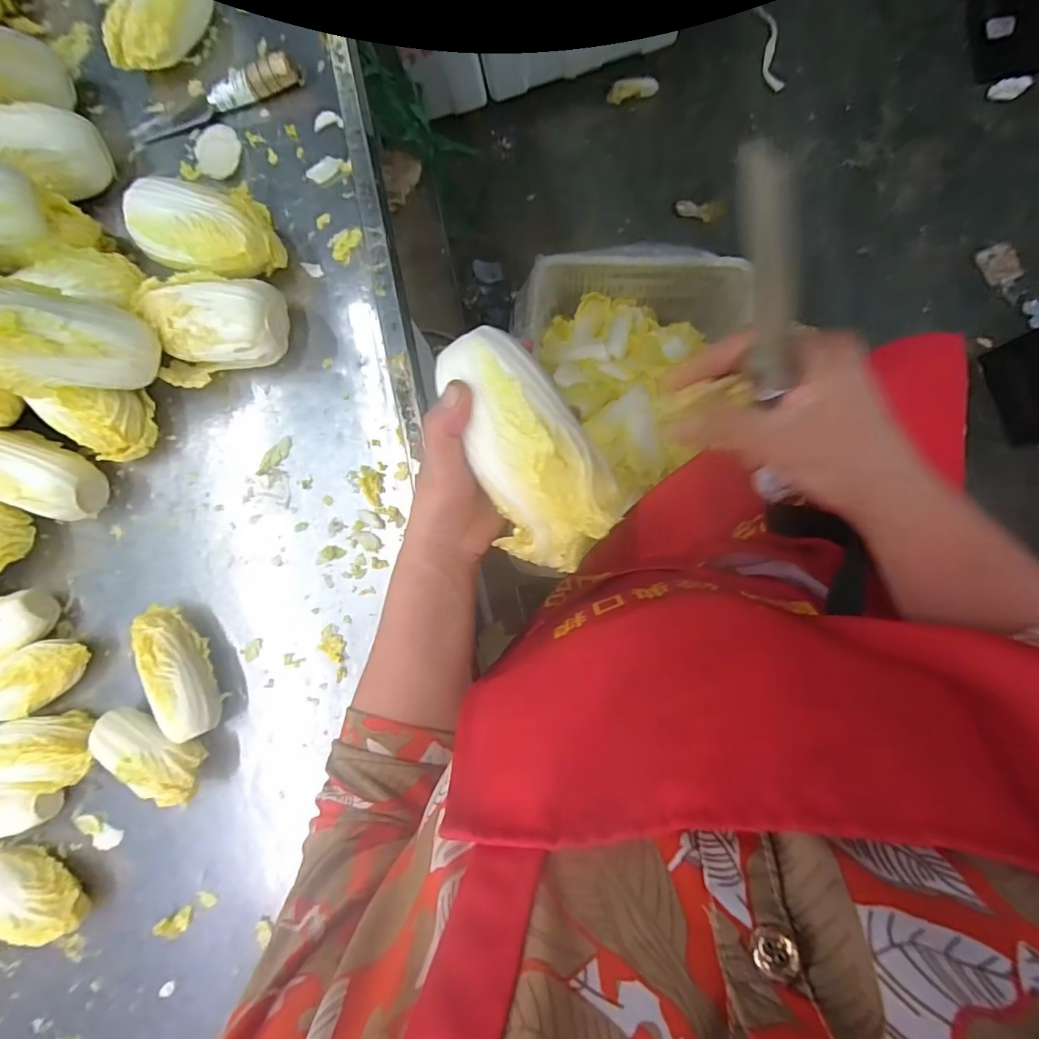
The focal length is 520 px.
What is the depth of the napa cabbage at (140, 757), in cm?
48.1
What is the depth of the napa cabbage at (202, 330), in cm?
49.6
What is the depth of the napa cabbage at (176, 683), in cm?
48.4
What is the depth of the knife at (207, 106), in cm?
53.4
